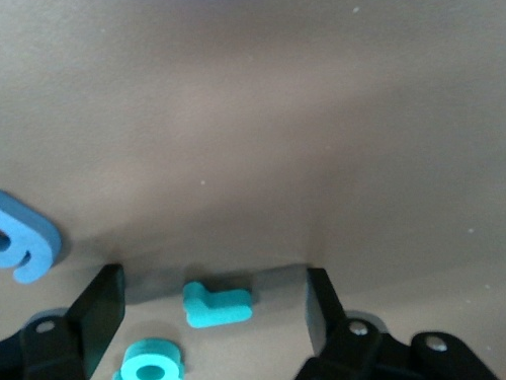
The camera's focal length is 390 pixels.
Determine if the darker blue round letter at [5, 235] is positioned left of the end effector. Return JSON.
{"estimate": true}

